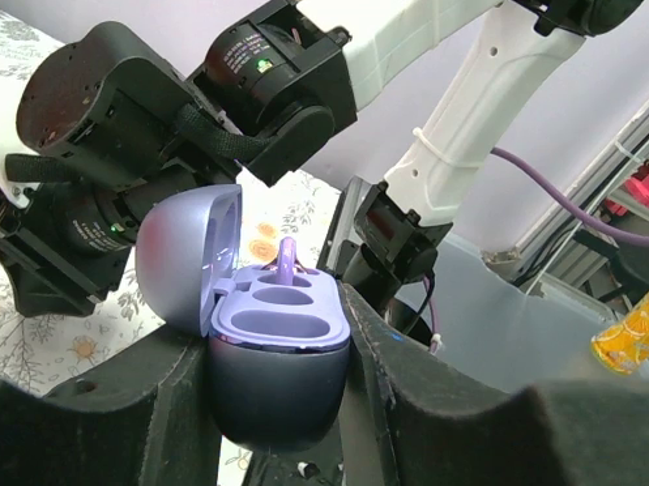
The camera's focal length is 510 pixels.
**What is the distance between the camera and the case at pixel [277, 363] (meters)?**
Roughly 0.086m from the viewpoint.

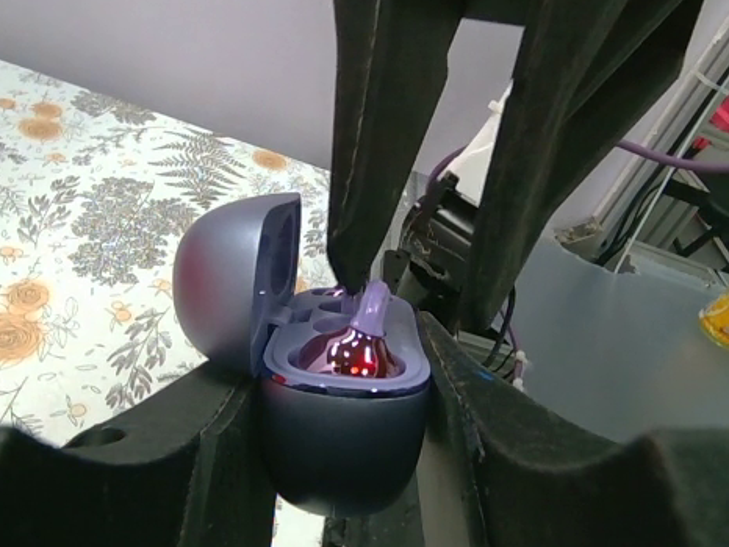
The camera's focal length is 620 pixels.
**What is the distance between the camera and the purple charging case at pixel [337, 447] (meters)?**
Roughly 0.089m from the viewpoint.

